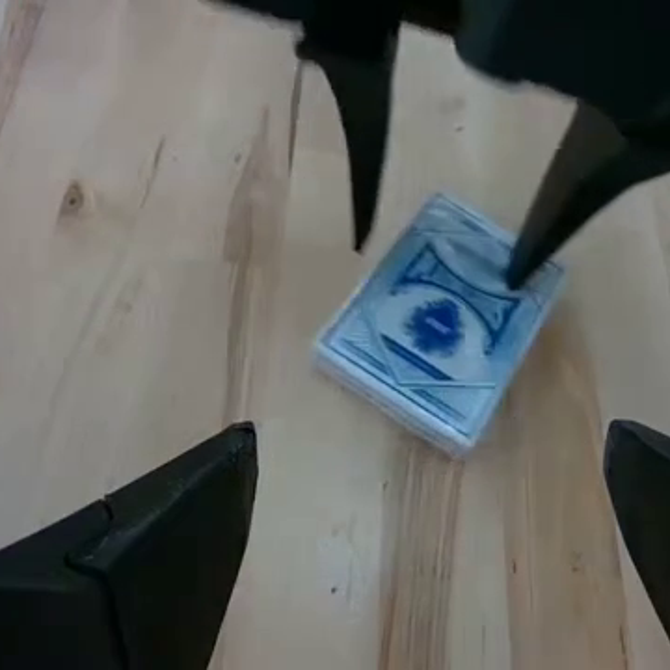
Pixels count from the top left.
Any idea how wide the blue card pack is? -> Approximately 0.063 m.
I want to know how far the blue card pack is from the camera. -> Estimated at 0.220 m.
